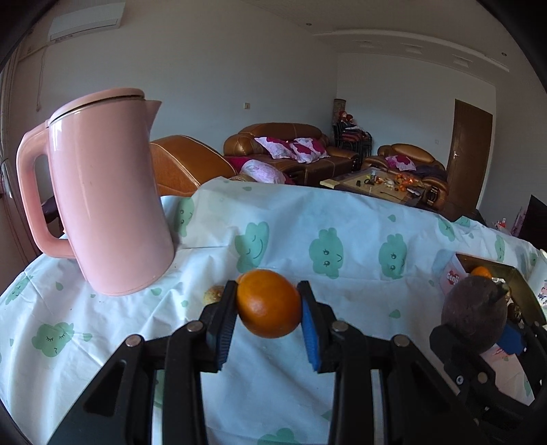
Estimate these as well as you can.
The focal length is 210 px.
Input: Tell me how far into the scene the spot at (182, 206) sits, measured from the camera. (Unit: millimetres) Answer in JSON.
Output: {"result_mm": 284}
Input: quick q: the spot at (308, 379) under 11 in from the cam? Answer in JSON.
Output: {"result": true}
